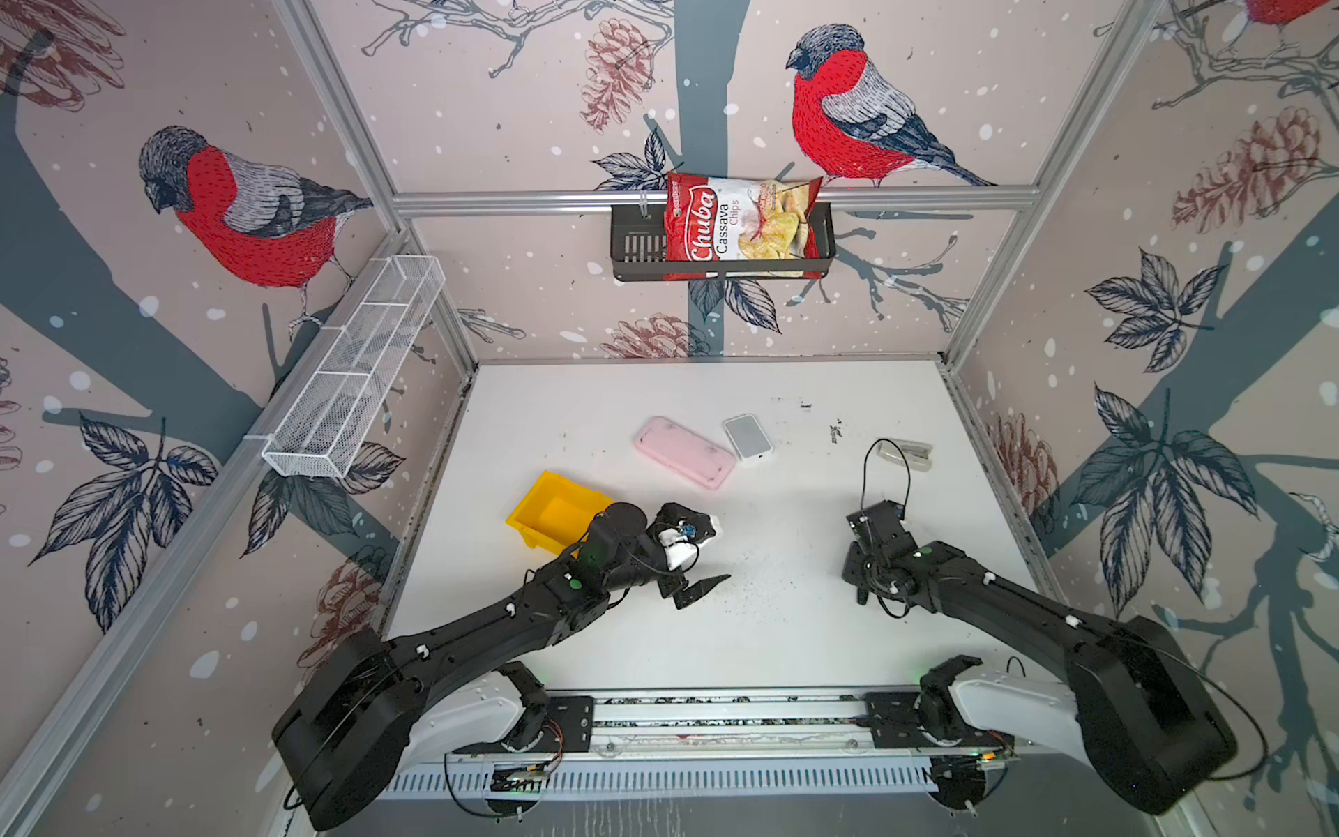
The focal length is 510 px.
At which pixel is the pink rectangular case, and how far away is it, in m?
(702, 460), 1.028 m
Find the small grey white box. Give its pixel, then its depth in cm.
(748, 439), 106.2 cm
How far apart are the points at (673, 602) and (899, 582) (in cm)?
38.8
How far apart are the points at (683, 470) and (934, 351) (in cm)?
73.8
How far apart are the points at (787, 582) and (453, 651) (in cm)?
57.8
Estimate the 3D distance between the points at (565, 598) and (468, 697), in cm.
14.8
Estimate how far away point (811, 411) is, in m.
1.14
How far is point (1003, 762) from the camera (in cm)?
70.0
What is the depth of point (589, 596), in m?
0.62
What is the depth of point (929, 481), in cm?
102.1
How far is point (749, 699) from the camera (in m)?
0.78
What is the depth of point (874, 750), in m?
0.73
